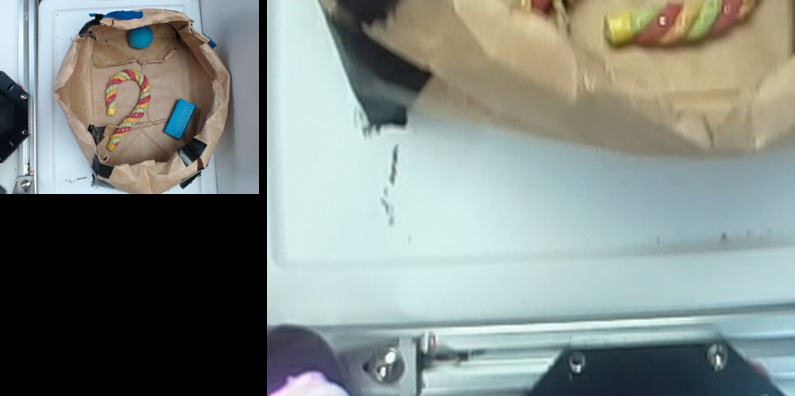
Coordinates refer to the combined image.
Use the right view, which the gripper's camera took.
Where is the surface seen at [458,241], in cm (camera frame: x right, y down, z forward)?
(-3.2, 2.0, 28.6)

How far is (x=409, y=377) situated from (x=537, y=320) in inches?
2.40

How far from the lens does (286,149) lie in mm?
294

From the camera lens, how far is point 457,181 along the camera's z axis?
0.29m

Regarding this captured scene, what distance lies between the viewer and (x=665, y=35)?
0.27 meters

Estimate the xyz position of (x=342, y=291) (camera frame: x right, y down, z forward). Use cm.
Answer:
(-8.5, 4.2, 29.0)

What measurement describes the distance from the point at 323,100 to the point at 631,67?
142 millimetres

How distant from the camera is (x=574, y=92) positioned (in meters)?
0.15

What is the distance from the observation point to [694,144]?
0.502ft

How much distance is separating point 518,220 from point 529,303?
3.6 centimetres

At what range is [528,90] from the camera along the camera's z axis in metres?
0.16

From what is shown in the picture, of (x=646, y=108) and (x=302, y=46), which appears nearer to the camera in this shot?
(x=646, y=108)

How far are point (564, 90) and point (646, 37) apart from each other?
127 millimetres

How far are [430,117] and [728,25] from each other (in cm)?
13.9

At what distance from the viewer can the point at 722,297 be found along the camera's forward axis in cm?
27.7

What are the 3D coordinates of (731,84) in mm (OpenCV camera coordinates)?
(88, -49, 270)

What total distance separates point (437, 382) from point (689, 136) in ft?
0.60

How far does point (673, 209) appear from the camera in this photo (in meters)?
0.28

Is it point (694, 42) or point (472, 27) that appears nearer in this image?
point (472, 27)

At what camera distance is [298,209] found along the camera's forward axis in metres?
0.29

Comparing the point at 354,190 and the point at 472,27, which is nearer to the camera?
the point at 472,27
